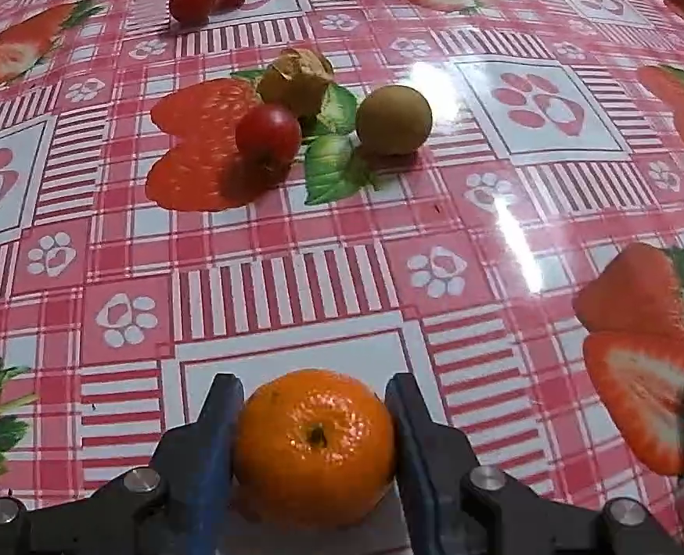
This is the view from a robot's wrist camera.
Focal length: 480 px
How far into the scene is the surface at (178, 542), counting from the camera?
Somewhere near 66 mm.
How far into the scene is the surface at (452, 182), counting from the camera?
Somewhere near 167 mm.
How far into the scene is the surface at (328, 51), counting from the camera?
Somewhere near 205 mm.
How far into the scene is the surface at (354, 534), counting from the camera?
Somewhere near 108 mm.
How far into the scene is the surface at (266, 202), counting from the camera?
Somewhere near 158 mm.
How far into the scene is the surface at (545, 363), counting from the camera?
Somewhere near 134 mm.
